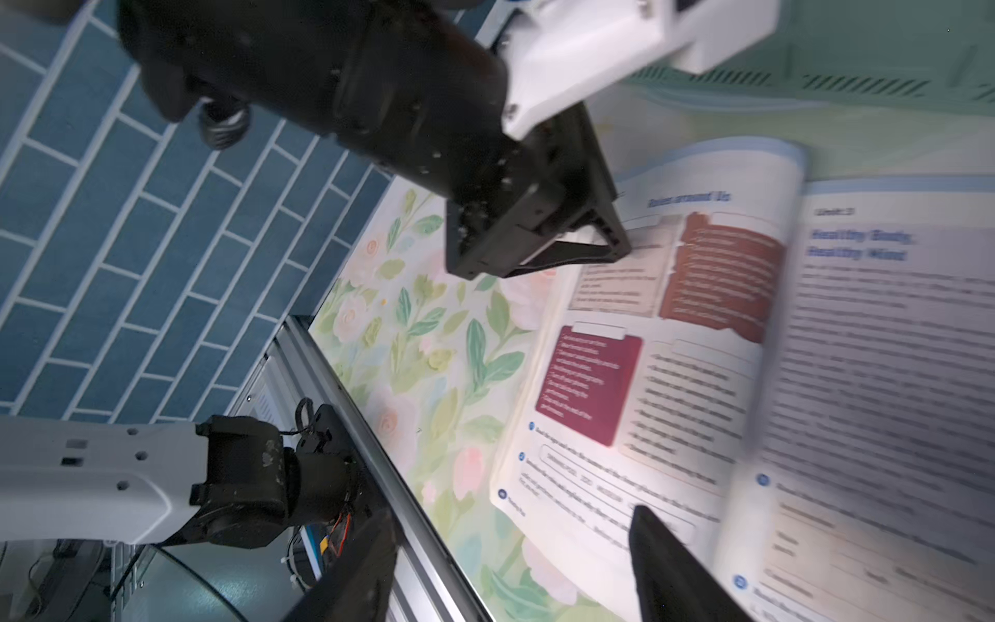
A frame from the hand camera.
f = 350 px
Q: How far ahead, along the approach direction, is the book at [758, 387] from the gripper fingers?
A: ~0.104 metres.
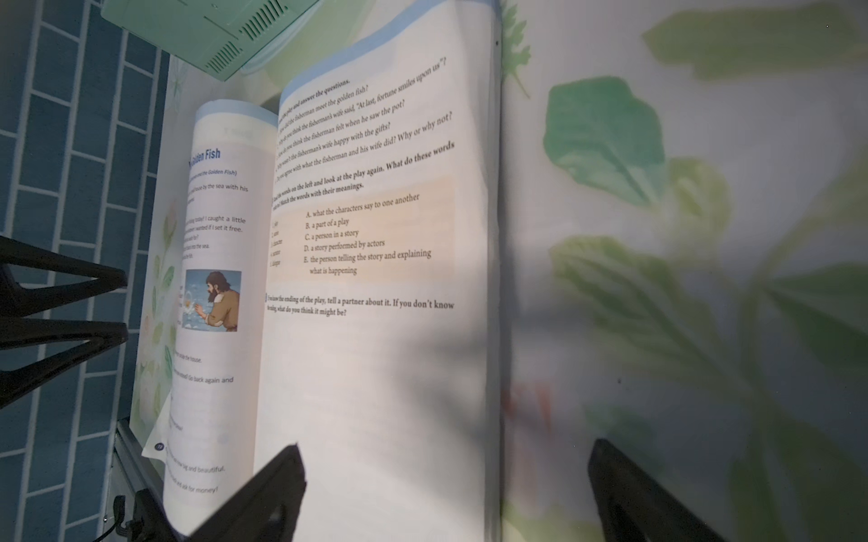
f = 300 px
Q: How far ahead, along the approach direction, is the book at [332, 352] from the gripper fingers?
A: ~0.055 metres.
